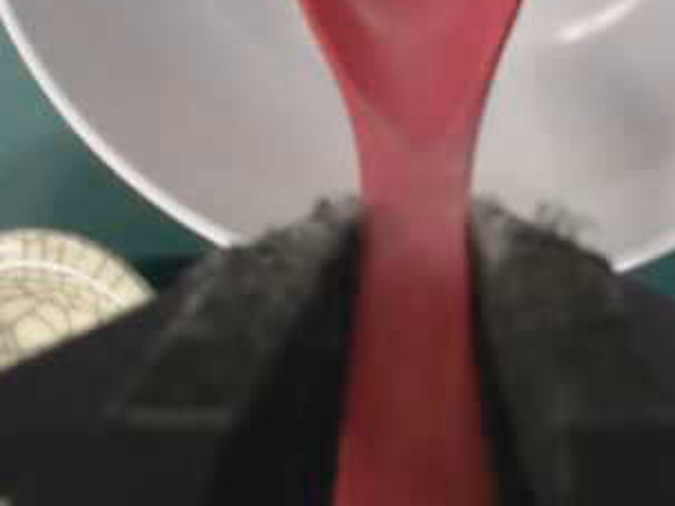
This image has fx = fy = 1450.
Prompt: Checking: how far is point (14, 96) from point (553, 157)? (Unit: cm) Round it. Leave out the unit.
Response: 12

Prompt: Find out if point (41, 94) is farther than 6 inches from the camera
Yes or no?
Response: yes

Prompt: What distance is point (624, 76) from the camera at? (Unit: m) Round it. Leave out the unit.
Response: 0.24

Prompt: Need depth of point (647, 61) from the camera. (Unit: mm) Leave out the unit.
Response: 236

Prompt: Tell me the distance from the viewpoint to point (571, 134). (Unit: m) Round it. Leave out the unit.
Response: 0.23

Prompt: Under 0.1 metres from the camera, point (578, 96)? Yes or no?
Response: no

